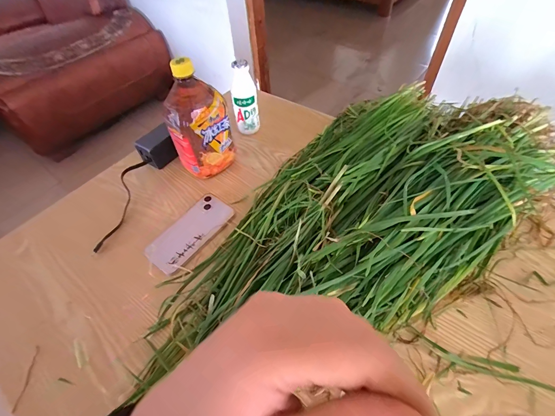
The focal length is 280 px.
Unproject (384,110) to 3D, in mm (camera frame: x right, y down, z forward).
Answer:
(191, -173, 505)

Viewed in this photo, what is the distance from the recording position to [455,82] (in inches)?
36.01

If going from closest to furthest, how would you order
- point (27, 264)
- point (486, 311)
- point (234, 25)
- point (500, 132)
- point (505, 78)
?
point (486, 311)
point (500, 132)
point (27, 264)
point (505, 78)
point (234, 25)

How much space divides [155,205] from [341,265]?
34.8 centimetres

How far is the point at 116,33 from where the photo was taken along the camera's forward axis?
1.742m

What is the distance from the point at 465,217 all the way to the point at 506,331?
146 mm

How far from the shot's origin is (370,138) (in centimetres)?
47.2

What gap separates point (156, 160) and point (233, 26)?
114.9 centimetres

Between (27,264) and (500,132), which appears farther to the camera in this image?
(27,264)

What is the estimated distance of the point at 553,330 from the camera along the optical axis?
35.0cm

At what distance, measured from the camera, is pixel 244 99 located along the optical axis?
55.3cm

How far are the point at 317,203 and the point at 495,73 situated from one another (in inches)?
33.36

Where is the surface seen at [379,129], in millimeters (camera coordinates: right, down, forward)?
(172, -132, 477)

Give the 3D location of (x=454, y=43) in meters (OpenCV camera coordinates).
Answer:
(0.529, -0.493, 0.850)

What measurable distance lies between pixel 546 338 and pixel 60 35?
254.0 cm

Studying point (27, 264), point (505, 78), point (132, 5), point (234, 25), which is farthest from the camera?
point (132, 5)

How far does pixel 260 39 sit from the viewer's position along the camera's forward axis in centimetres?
146.0

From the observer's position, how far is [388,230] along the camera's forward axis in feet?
1.156

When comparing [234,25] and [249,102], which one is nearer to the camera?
[249,102]

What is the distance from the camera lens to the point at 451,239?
0.349m

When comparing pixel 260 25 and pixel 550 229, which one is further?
pixel 260 25

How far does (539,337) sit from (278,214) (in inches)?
14.15

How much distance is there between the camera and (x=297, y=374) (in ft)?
0.298
